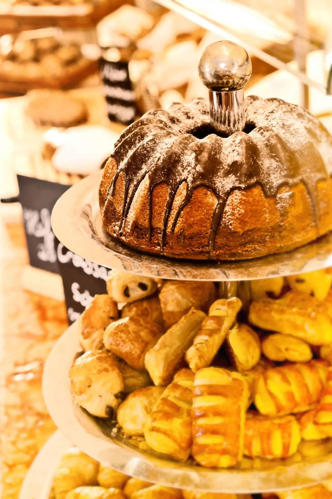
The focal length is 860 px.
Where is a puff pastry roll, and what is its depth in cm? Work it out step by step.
Pixel: (218, 417)
Endpoints: (217, 467), (219, 368)
Size in pixels = sqrt((219 - 217)^2 + (467 - 368)^2) = 99 px
True size: about 8.8 cm
Distance = focal length * true size / size in pixels = 860 * 8.8 / 99 = 76.4 cm
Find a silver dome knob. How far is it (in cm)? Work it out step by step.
Pixel: (225, 84)
Endpoints: (223, 41), (229, 133)
Size in pixels = sqrt((229 - 223)^2 + (133 - 41)^2) = 92 px
True size: about 8.2 cm
Distance = focal length * true size / size in pixels = 860 * 8.2 / 92 = 76.7 cm
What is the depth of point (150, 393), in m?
0.830
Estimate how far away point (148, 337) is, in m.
0.876
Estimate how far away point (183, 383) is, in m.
0.812
